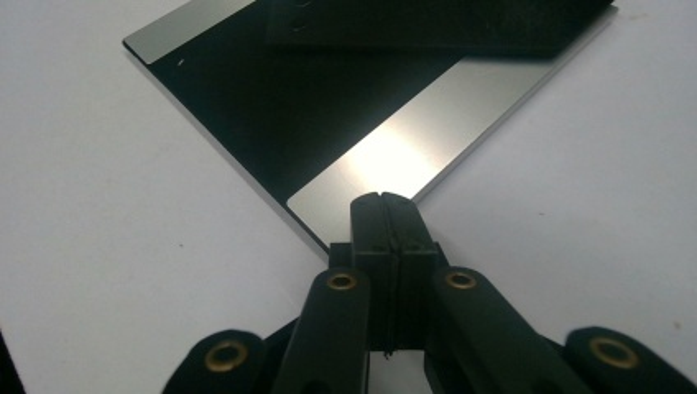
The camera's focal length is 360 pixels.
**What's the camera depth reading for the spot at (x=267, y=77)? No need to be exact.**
16 cm

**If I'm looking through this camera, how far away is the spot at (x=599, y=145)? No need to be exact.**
13 cm

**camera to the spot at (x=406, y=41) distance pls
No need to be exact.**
16 cm

